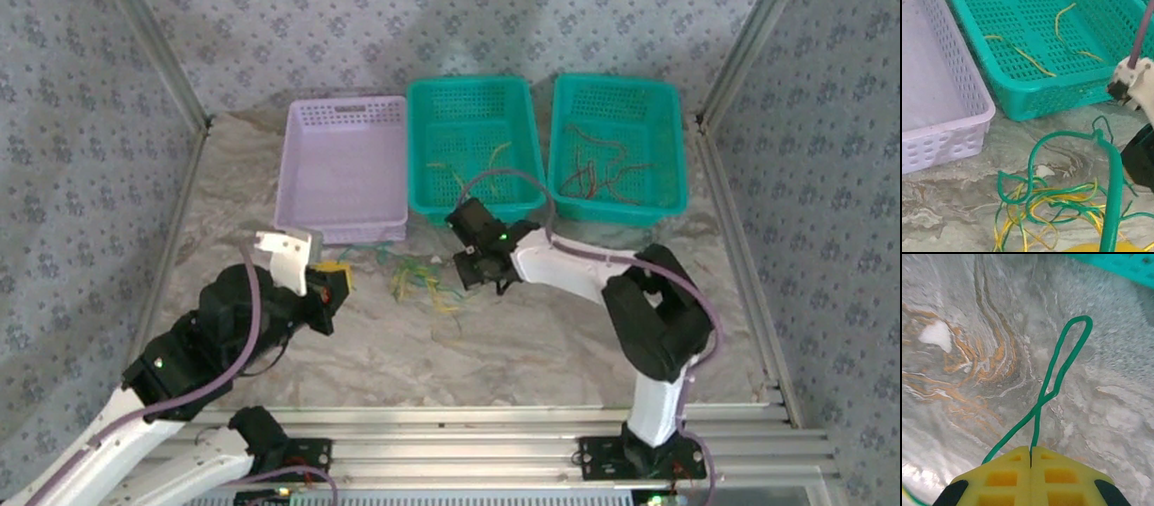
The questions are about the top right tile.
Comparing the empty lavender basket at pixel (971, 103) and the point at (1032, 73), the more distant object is the point at (1032, 73).
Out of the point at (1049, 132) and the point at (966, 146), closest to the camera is the point at (966, 146).
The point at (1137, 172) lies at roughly 354 mm from the camera.
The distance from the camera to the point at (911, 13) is 580 mm.
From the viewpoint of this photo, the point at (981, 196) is 415 mm away.
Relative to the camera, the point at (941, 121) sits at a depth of 465 mm.
